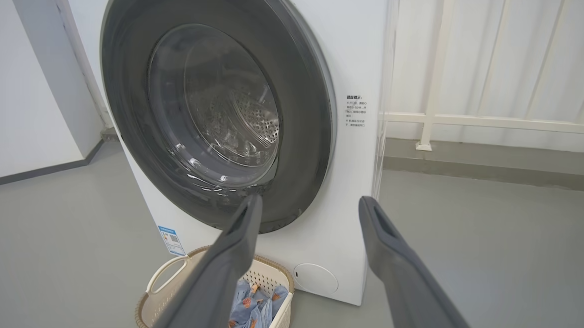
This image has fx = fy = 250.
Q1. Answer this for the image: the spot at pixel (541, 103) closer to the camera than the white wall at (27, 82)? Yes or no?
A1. Yes

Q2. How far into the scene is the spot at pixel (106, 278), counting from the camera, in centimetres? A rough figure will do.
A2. I'd say 68 cm.

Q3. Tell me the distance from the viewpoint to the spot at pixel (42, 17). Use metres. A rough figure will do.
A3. Approximately 1.17 m.

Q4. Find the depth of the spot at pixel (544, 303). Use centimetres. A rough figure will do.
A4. 50 cm from the camera.

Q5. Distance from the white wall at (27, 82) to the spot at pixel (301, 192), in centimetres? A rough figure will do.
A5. My estimate is 150 cm.

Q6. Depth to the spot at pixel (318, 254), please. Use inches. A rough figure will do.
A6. Around 20 in.

